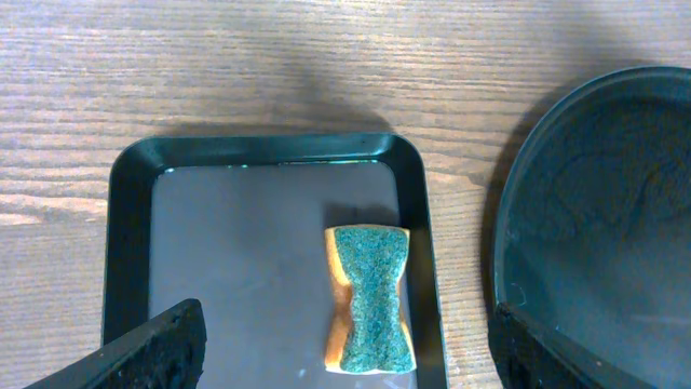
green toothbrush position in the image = green toothbrush not found
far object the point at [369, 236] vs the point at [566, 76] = point at [566, 76]
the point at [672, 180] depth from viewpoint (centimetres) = 29.6
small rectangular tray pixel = [216, 269]
